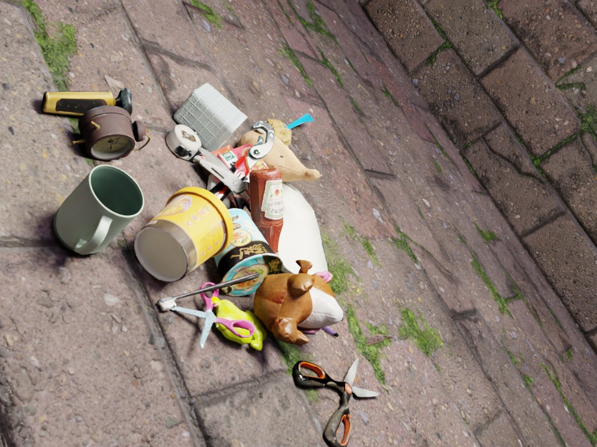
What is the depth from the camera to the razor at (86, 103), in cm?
93.3
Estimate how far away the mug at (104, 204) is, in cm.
75.4
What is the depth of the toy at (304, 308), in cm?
96.7
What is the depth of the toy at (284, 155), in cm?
119.4
